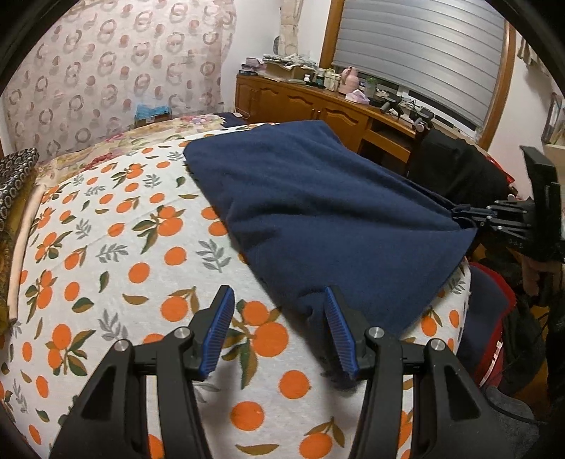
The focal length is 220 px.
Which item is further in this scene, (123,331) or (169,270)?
(169,270)

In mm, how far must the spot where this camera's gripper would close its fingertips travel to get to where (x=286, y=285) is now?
27

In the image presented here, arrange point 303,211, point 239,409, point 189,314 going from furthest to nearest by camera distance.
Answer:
point 303,211 → point 189,314 → point 239,409

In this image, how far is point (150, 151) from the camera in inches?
12.04

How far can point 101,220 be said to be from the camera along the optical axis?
190 millimetres

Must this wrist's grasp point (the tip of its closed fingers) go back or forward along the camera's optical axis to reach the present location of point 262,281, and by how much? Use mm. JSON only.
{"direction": "forward", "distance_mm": 47}

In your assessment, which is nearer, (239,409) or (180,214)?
(239,409)

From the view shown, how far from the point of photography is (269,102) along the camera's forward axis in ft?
5.220

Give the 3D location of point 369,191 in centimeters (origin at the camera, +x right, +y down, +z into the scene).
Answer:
(9.6, -4.6, 21.8)

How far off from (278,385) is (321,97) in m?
1.501

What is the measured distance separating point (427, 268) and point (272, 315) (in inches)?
5.46

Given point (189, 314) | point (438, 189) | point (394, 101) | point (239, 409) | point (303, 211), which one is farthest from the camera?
point (394, 101)

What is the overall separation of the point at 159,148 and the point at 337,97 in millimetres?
1237

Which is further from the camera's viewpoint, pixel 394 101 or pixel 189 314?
pixel 394 101

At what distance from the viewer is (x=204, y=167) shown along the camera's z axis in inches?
9.74

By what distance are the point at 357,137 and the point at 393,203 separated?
3.748ft

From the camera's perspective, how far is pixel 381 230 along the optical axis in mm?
188

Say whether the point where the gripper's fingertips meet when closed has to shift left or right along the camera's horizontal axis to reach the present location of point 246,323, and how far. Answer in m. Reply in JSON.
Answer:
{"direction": "left", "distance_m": 0.025}

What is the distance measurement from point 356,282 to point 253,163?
0.171m

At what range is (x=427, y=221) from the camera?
0.200 meters

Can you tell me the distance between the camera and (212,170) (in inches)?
9.44

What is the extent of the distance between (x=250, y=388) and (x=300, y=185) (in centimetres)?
18.2

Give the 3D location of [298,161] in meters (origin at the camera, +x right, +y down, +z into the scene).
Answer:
(0.022, -0.088, 0.252)

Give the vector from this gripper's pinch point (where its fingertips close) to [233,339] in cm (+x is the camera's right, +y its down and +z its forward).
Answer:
(-3.3, 4.0, 1.0)

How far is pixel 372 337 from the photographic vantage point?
72 millimetres

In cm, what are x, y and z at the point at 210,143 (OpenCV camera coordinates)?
(-9.9, -12.8, 27.8)

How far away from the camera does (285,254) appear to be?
167 millimetres
